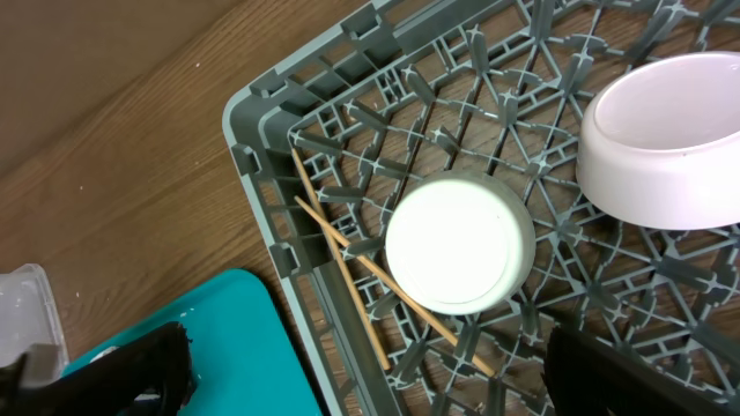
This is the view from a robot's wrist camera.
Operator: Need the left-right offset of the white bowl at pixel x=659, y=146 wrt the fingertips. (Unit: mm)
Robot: 163 mm to the right
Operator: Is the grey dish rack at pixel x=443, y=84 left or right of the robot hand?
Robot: Right
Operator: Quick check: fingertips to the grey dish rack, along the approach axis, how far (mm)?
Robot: Approximately 303 mm
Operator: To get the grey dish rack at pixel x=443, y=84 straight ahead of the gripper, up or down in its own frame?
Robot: Up
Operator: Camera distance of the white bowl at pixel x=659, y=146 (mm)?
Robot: Approximately 207 mm
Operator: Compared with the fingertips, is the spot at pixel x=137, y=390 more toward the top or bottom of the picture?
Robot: Bottom
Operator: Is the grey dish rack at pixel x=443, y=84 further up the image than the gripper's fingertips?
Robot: Yes
